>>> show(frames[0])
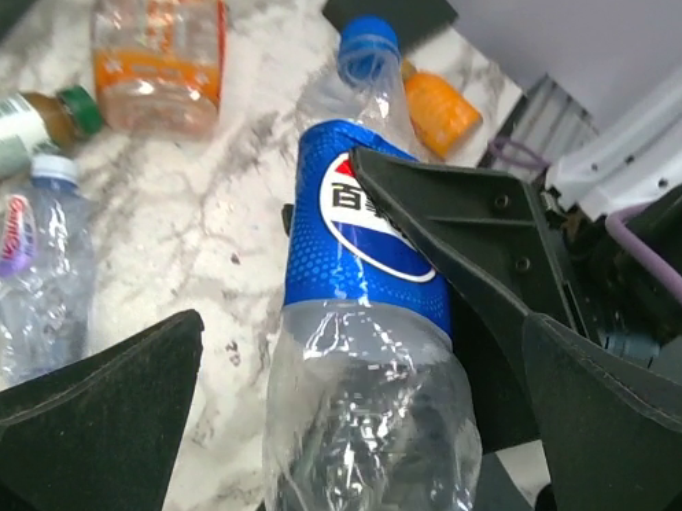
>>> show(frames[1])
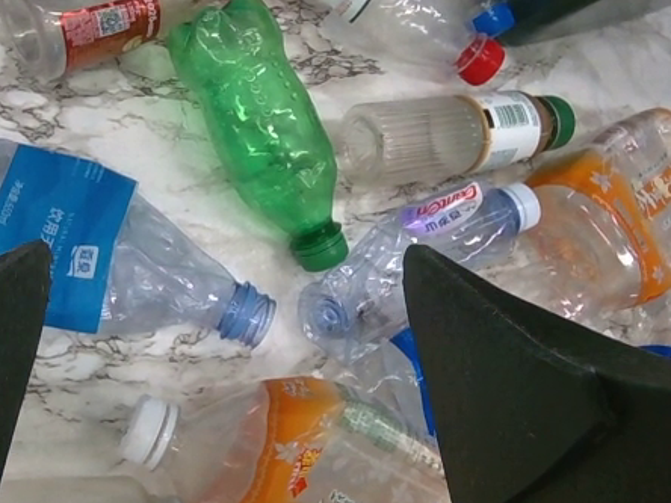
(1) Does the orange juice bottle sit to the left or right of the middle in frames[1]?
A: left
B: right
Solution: B
